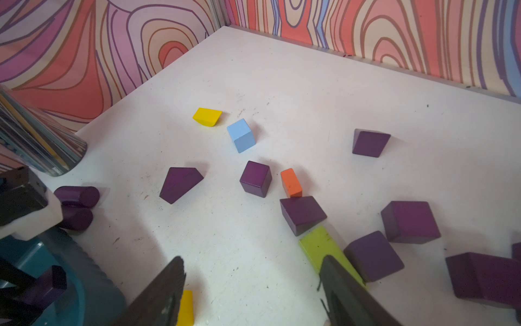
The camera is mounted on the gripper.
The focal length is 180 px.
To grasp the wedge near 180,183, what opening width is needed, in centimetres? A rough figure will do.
My estimate is 4 cm.
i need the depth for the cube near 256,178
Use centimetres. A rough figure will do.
Depth: 22 cm.
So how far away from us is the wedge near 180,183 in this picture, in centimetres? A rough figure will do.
Maybe 25 cm.
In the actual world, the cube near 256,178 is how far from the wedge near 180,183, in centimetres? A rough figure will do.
About 11 cm apart.
